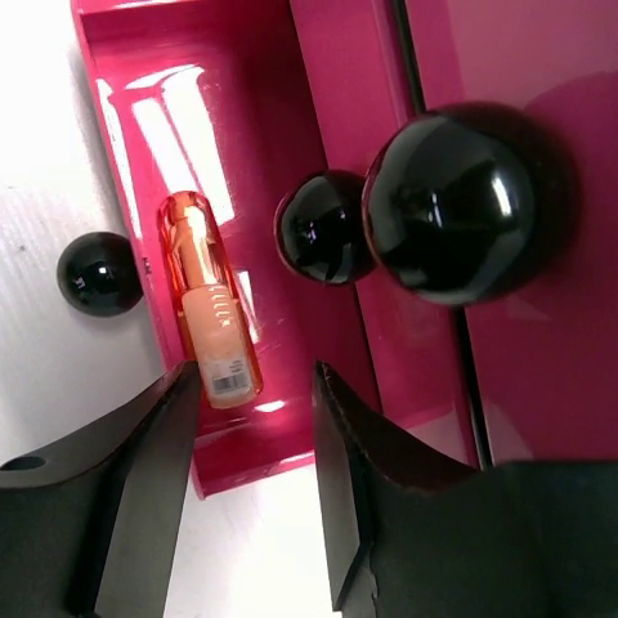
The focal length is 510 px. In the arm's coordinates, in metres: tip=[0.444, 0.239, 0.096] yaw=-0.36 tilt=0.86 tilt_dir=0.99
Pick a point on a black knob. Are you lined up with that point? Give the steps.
Black knob: at (99, 282)
Where the gripper would land if lowered straight down: (227, 351)
Error right in the picture ≈ -0.046 m
Error up in the picture ≈ 0.026 m
Picture right, in the arm's axes = (cos(yaw), sin(yaw)) = (cos(-0.36), sin(-0.36)) = (0.936, -0.352)
Picture up, in the arm's axes = (-sin(yaw), cos(yaw)) = (0.352, 0.936)
Move = error right · picture right + error up · picture up = -0.046 · (0.936, -0.352) + 0.026 · (0.352, 0.936) = (-0.034, 0.041) m
Target = tip + move = (0.444, 0.239) + (-0.034, 0.041) = (0.410, 0.280) m
Distance to move = √((-0.034)² + 0.041²) = 0.053 m
Lined up (within 0.02 m)? 0.053 ≥ 0.02, so no
